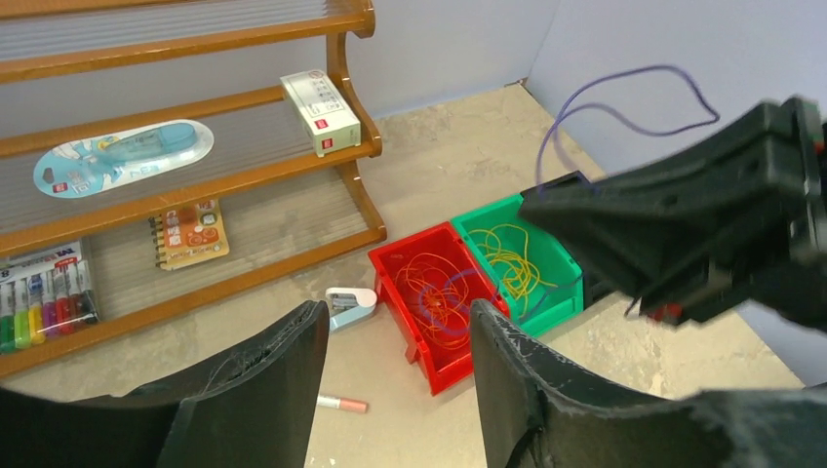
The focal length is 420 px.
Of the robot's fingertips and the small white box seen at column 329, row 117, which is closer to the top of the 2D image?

The small white box seen at column 329, row 117.

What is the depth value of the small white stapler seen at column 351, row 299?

53.9 centimeters.

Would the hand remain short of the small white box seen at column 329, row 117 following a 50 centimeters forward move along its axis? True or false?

False.

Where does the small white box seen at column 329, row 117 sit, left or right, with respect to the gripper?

Left.

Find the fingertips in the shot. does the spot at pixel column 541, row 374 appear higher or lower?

Lower.

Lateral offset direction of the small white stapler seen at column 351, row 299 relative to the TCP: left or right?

Left.

